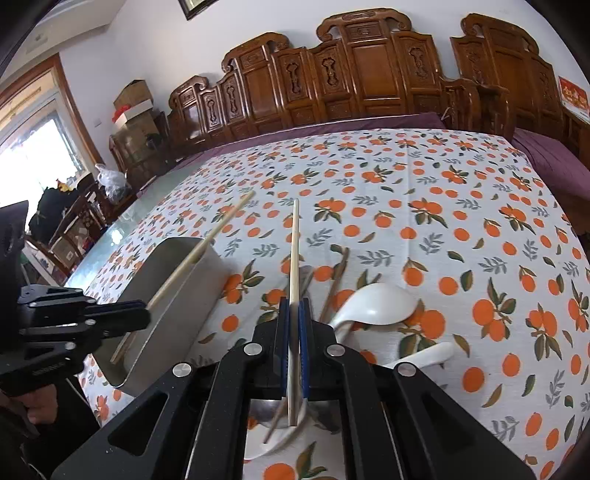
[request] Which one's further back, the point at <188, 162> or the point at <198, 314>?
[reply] It would be the point at <188, 162>.
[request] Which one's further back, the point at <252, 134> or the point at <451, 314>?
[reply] It would be the point at <252, 134>.
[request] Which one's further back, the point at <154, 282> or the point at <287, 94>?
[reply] It would be the point at <287, 94>.
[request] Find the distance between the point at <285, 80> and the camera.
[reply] It's roughly 42.1 inches from the lens.
